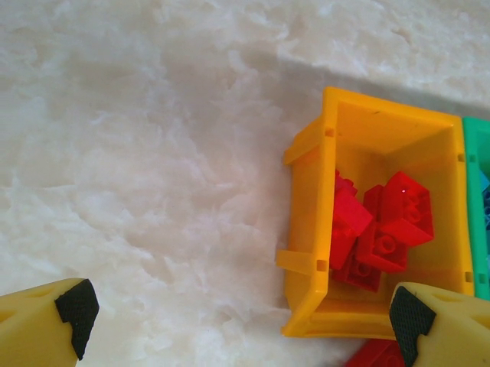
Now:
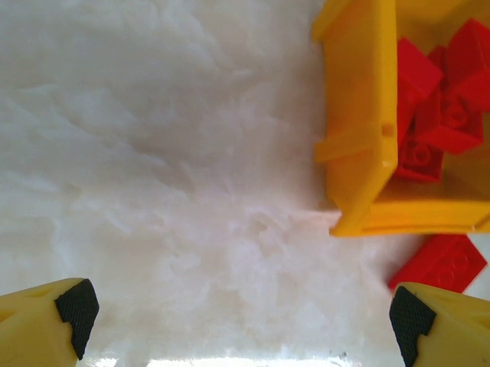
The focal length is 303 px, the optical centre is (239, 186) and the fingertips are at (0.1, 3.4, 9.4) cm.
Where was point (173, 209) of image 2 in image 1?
[153, 297]
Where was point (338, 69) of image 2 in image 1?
[299, 194]
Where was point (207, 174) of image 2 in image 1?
[186, 269]
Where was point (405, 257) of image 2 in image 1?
[348, 353]
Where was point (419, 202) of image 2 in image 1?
[353, 314]
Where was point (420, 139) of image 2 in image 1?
[359, 259]
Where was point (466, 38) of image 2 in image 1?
[395, 187]
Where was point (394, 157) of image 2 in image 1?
[325, 286]
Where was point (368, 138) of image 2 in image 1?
[308, 267]
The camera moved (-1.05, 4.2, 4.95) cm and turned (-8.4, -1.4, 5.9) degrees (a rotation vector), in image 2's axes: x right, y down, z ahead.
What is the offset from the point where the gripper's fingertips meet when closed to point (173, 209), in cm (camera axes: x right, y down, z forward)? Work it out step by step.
Match in image 1: (153, 297)
Lens distortion: small
Without the rotation = (153, 297) rotated by (8.4, 1.4, -5.9) degrees = (173, 256)
Disparity in y = 256 - 209 = 47 px
Pixels from centre = 256 - 186 = 70 px
Depth = (focal length * move down - pixels from centre * move ahead) / disparity = (303 * 4.2 - 70 * 4.95) / 47 = (1272.6 - 346.5) / 47 = 926.1 / 47 = 19.7 cm
Right of the camera = (x - centre x) * depth / focal length = (173 - 239) * 19.7 / 303 = -4.3 cm
Down from the camera = (y - centre y) * depth / focal length = (209 - 186) * 19.7 / 303 = 1.5 cm
Offset = (right, down, depth) - fingertips = (-4.3, 1.5, 19.7) - (0.1, 3.4, 9.4) = (-4.4, -1.9, 10.3) cm
Would the fingertips close on that exact spot? no
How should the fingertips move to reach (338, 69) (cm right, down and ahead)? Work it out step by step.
Match in image 1: (299, 194)
Lens distortion: small
Without the rotation = (299, 194) rotated by (8.4, 1.4, -5.9) degrees = (305, 143)
Disparity in y = 143 - 69 = 74 px
Pixels from centre = 143 - 186 = -43 px
Depth = (focal length * move down - pixels from centre * move ahead) / disparity = (303 * 4.2 - (-43) * 4.95) / 74 = (1272.6 - (-212.85)) / 74 = 1485.45 / 74 = 20.1 cm
Right of the camera = (x - centre x) * depth / focal length = (338 - 239) * 20.1 / 303 = 6.6 cm
Down from the camera = (y - centre y) * depth / focal length = (69 - 186) * 20.1 / 303 = -7.8 cm
Offset = (right, down, depth) - fingertips = (6.6, -7.8, 20.1) - (0.1, 3.4, 9.4) = (6.5, -11.2, 10.7) cm
Would the fingertips close on that exact spot? no
